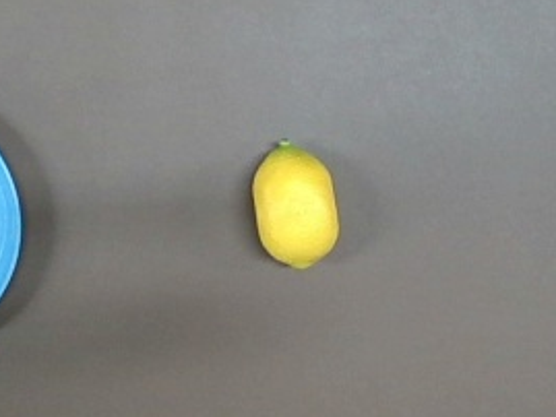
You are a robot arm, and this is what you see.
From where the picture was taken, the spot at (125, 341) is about 0.627 m away.
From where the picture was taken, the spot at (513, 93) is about 0.604 m away.
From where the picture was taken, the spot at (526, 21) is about 0.597 m away.
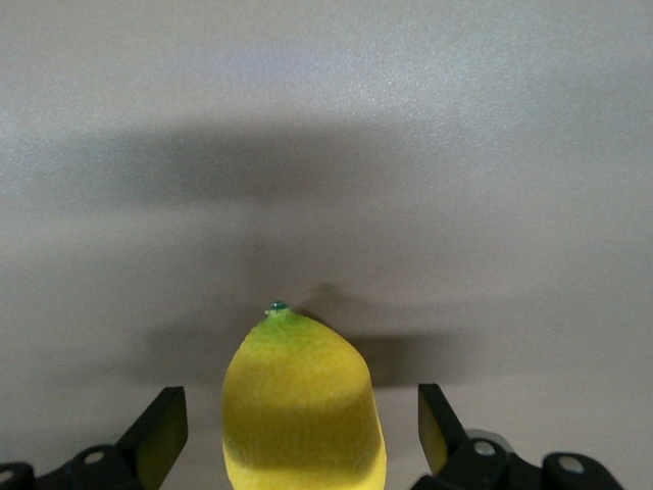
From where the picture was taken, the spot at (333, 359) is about 0.141 m away.
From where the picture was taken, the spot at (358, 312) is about 0.171 m away.
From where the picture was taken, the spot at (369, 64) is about 0.143 m away.
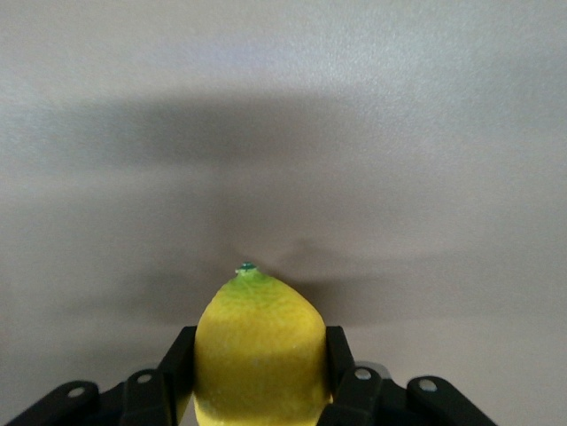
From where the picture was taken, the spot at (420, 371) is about 0.193 m away.
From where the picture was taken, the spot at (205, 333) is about 0.136 m away.
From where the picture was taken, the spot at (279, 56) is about 0.146 m away.
